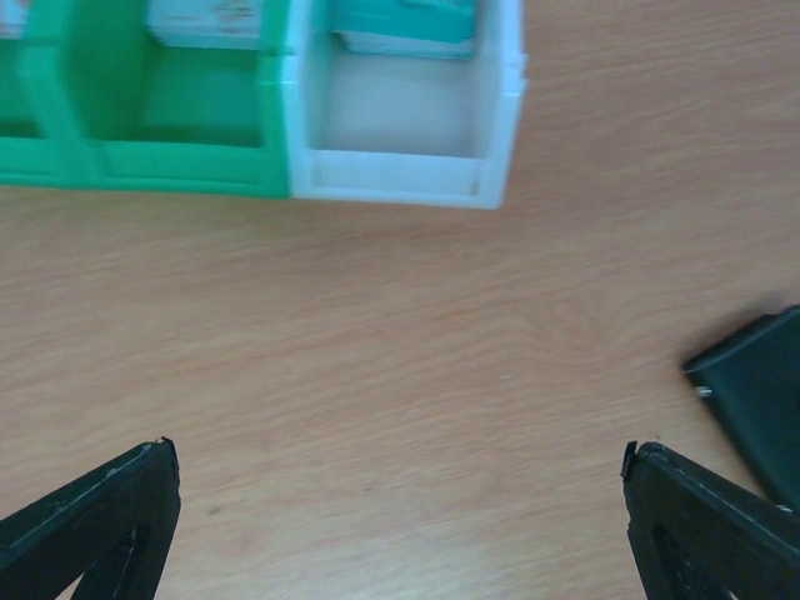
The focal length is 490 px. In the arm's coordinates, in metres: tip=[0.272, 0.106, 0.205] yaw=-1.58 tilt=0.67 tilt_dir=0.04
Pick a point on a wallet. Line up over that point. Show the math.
Wallet: pixel (745, 378)
Where the gripper would land: (413, 428)
Error right in the picture ≈ 0.186 m
Error up in the picture ≈ 0.029 m
Picture right, in the arm's axes = (cos(yaw), sin(yaw)) = (cos(-1.58), sin(-1.58)) = (-0.009, -1.000)
Picture up, in the arm's axes = (-sin(yaw), cos(yaw)) = (1.000, -0.009)
Move = error right · picture right + error up · picture up = 0.186 · (-0.009, -1.000) + 0.029 · (1.000, -0.009) = (0.027, -0.186) m
Goal = tip + move = (0.272, 0.106) + (0.027, -0.186) = (0.299, -0.080) m
Length of the move = √(0.027² + (-0.186)²) = 0.188 m
Lined up to begin with (within 0.02 m)? 0.188 ≥ 0.02, so no
